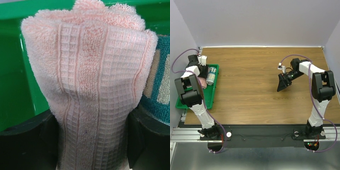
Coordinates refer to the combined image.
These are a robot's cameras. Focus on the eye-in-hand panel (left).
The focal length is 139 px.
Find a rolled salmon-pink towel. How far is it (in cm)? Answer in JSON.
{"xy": [92, 81], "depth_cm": 7.7}
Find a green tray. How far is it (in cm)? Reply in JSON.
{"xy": [7, 70], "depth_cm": 16.2}
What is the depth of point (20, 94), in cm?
18.2
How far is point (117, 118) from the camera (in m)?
0.090
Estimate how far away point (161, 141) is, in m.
0.050
